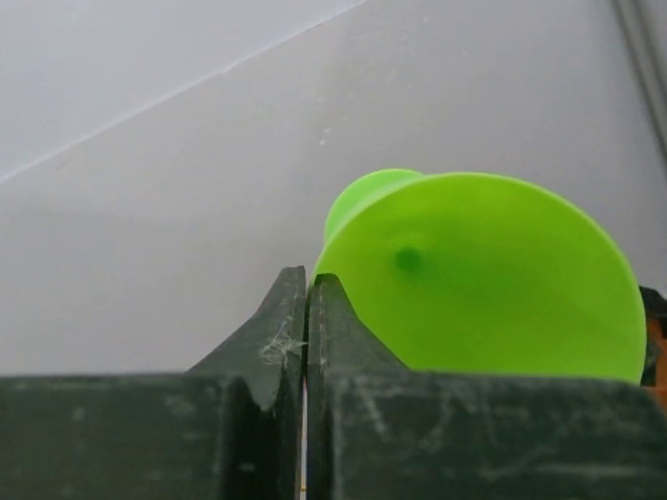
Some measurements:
> Please tell me whether the surface at x=77, y=356 or the surface at x=599, y=460 is farther from the camera.
(A) the surface at x=77, y=356
(B) the surface at x=599, y=460
A
> How far is the surface at x=89, y=243 from where the picture was taken?
(A) 76 inches
(B) 137 inches
(C) 42 inches
(D) 23 inches
D
> Camera-to-surface at x=322, y=189 range?
(A) 124 inches
(B) 57 inches
(C) 26 inches
C
